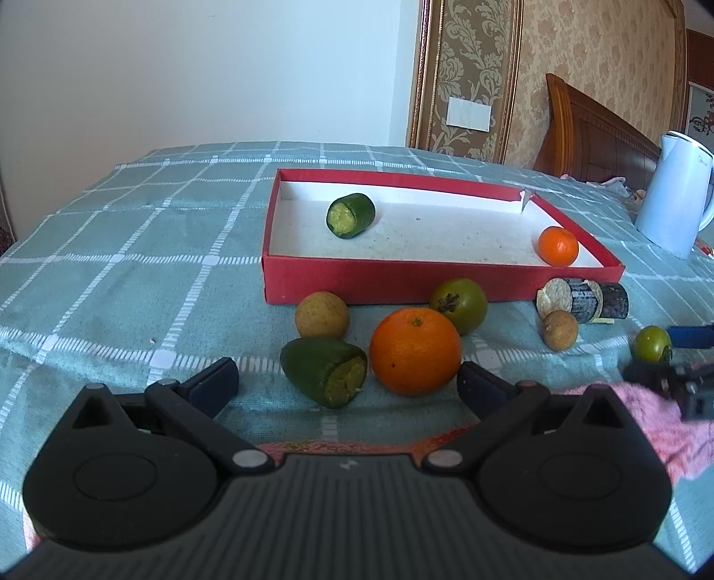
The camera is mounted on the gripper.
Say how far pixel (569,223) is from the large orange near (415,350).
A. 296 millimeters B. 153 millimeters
A

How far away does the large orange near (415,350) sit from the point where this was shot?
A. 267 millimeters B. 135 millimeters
B

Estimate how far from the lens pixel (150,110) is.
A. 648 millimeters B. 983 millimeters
A

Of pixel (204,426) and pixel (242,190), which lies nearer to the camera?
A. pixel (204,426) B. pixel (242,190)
A

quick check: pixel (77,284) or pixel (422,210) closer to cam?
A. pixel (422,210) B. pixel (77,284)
B

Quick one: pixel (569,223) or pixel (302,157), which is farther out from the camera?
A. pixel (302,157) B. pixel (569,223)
A

